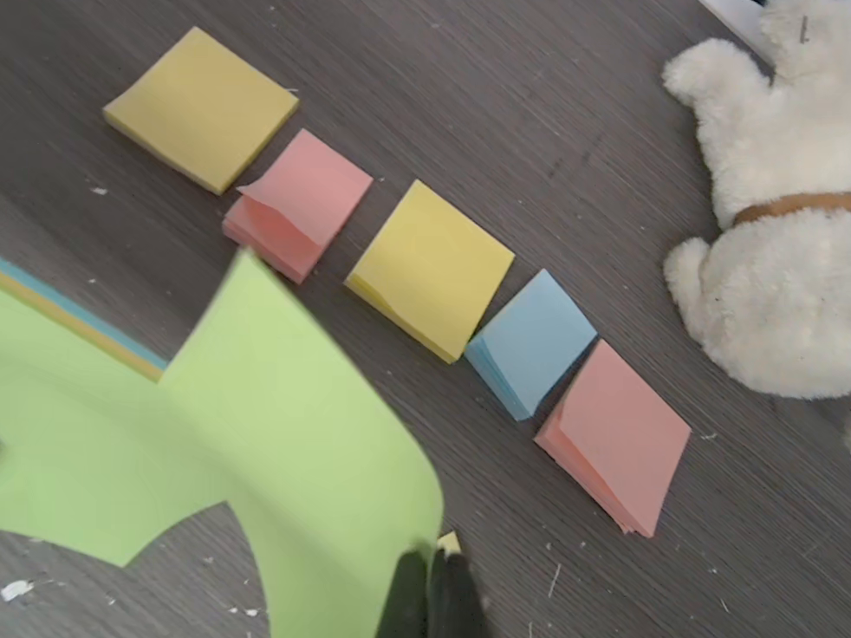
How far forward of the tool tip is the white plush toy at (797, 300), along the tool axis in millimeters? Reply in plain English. Estimated 215 millimeters.
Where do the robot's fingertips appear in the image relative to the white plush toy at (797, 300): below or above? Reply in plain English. The robot's fingertips appear below the white plush toy at (797, 300) in the image.
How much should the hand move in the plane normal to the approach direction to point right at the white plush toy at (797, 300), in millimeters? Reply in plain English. It's 195 millimeters to the right and 79 millimeters down in the gripper's frame.
